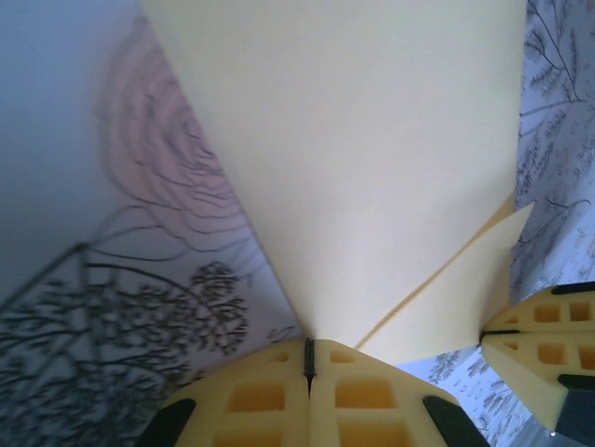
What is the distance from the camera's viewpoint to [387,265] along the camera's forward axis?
4.14 inches

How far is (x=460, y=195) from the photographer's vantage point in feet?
0.393

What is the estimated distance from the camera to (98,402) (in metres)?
0.065

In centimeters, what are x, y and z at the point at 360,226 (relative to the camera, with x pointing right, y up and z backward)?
(1.6, -0.1, -9.3)

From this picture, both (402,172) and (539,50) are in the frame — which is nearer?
(402,172)

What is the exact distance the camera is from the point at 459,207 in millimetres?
121

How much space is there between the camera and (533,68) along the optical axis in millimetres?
125

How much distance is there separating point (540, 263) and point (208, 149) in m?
0.199

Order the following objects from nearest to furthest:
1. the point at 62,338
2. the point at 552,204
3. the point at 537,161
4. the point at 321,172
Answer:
the point at 62,338 → the point at 321,172 → the point at 537,161 → the point at 552,204

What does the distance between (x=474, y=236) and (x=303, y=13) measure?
10.4 centimetres

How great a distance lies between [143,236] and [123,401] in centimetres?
3.3

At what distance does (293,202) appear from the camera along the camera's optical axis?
78mm

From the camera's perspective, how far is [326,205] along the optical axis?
3.30 inches

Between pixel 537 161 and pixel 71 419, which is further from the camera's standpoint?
pixel 537 161

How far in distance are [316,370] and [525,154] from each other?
0.124 meters

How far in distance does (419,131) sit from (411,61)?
0.018 m

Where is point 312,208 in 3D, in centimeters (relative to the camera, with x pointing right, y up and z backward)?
(0.3, 0.3, -8.1)

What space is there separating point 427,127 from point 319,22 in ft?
0.146

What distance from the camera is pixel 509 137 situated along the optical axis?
0.129 m

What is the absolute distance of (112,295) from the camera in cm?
6.1

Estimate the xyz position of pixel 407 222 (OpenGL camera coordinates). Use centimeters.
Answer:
(3.2, 0.0, -10.5)

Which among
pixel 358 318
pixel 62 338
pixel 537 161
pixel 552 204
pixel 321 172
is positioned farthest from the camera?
pixel 552 204

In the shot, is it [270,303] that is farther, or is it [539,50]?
[539,50]
